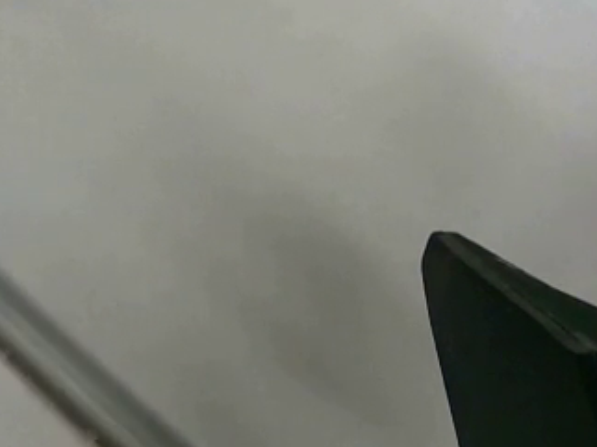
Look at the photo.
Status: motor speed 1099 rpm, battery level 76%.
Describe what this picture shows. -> A dark, tapered gripper finger juts in at the lower right in front of a blurry, pale grey surface, with a grey rail-like strip crossing the lower left corner.
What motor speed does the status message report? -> The reported motor speed is 1099 rpm.
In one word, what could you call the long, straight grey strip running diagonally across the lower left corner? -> Rail
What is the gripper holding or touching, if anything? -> Nothing that can be seen
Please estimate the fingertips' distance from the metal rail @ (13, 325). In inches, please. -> 9.1 in
